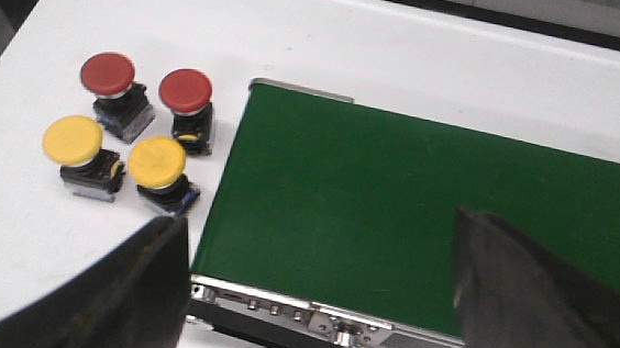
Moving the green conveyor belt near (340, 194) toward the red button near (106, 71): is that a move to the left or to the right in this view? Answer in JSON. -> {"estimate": "left"}
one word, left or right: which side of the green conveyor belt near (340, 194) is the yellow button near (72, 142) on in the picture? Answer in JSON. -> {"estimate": "left"}
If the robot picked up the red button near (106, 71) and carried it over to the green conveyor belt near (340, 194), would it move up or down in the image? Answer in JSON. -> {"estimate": "down"}
